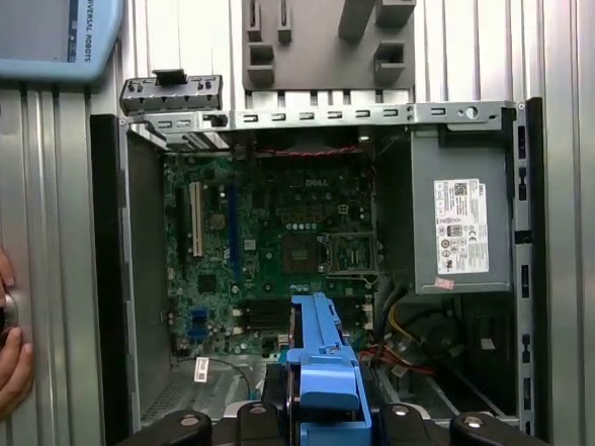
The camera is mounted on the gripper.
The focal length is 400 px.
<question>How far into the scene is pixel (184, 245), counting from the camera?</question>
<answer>Approximately 46.5 cm</answer>
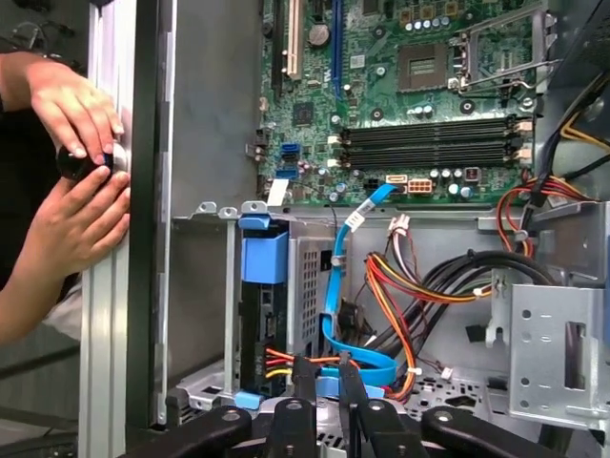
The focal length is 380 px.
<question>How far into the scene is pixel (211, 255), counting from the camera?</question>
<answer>Approximately 31.8 cm</answer>
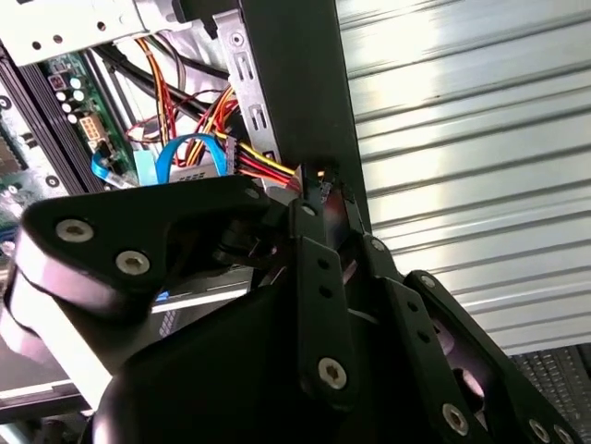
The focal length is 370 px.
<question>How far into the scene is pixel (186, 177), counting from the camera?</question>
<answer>Approximately 33.2 cm</answer>
